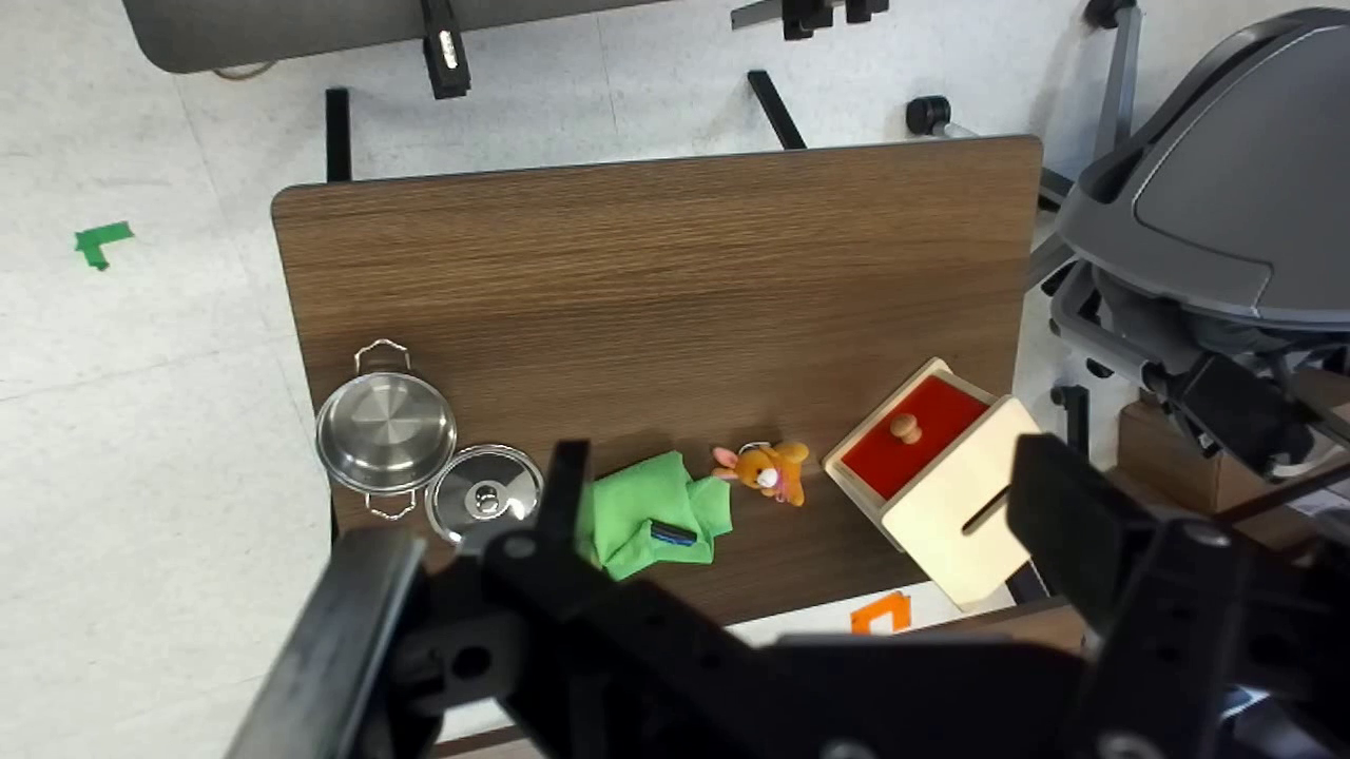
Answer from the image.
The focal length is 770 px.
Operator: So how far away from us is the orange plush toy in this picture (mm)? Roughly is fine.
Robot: 677
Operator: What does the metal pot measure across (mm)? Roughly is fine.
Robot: 99
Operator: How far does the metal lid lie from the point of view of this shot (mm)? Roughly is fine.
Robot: 645
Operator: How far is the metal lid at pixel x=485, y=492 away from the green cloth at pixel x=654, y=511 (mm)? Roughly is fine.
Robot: 142
